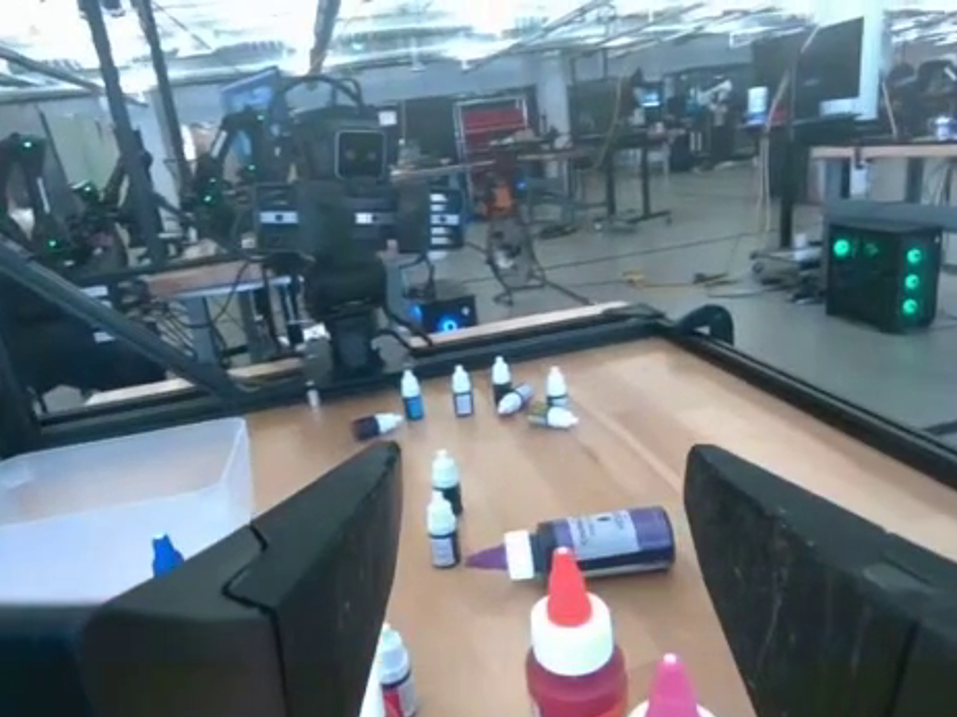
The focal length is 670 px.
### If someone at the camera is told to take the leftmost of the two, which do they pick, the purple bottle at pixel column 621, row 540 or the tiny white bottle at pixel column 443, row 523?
the tiny white bottle

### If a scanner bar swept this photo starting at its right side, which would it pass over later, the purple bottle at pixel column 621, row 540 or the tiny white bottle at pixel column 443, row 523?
the tiny white bottle

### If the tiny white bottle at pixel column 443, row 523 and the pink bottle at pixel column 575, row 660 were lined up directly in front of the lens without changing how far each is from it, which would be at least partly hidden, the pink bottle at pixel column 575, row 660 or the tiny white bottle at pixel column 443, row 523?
the tiny white bottle

